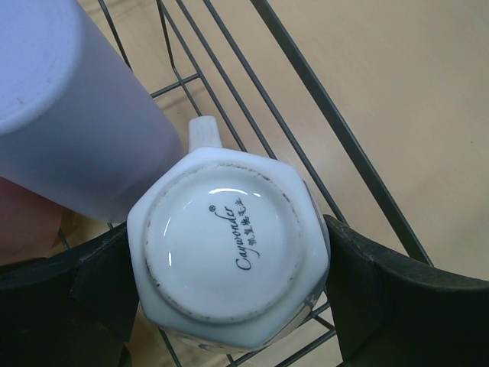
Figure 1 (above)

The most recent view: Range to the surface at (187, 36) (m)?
0.254 m

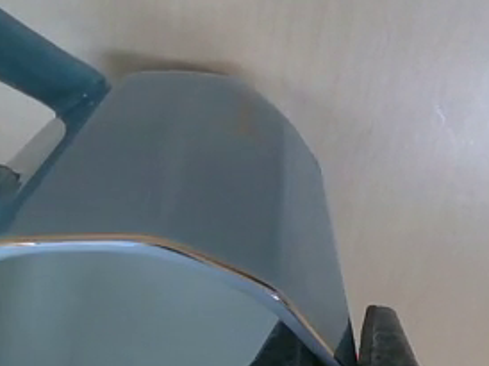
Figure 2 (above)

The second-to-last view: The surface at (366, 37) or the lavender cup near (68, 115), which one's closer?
the lavender cup near (68, 115)

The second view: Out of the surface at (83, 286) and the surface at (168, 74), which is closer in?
the surface at (83, 286)

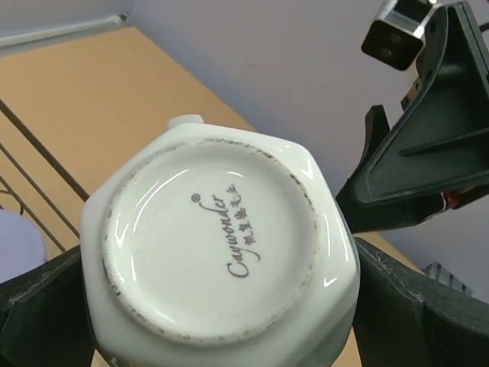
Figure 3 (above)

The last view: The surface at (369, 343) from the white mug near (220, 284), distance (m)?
0.059 m

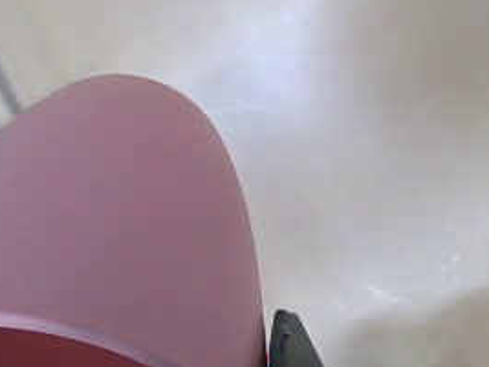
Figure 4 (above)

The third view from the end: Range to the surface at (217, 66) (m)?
0.209 m

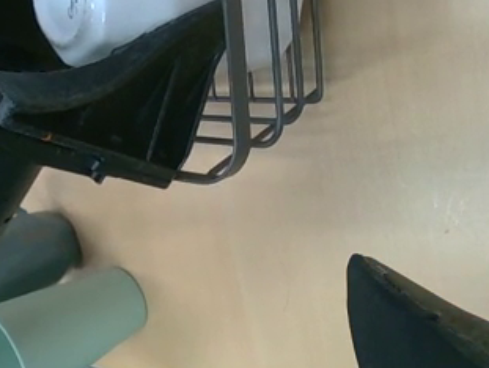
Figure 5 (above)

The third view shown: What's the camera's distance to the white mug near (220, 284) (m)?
0.083 m

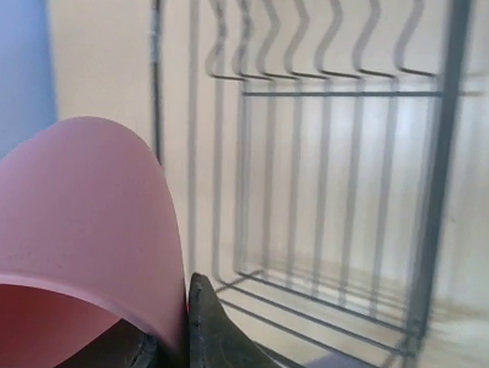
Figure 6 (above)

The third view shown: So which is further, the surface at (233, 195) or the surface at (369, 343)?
the surface at (369, 343)

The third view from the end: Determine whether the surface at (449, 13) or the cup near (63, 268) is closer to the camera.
the cup near (63, 268)

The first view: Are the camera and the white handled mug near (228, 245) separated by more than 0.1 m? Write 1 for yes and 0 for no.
0

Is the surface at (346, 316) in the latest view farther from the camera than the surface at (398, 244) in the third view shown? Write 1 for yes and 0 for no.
0

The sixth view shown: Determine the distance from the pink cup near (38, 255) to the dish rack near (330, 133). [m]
0.377 m

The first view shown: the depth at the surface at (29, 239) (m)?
0.166 m

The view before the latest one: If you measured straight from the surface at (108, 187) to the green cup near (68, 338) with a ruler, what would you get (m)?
0.132 m

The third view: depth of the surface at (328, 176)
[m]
0.761 m

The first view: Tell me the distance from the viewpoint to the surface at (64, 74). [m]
0.082 m

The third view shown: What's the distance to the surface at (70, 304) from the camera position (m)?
0.112 m

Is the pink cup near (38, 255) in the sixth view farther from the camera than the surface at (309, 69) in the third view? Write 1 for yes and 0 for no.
0

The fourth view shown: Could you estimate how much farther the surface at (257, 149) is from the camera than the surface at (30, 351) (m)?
0.159 m

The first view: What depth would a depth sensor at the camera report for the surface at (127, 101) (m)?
0.112 m

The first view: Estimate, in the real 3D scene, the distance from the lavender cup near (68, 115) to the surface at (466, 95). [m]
0.314 m

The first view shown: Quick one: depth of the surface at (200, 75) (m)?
0.240 m

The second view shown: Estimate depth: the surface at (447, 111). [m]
0.212 m

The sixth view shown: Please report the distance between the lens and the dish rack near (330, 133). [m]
0.446 m

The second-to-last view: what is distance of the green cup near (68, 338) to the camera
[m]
0.459 m

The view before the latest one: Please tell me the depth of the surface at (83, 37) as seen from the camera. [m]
0.255 m

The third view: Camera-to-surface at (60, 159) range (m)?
0.503 m

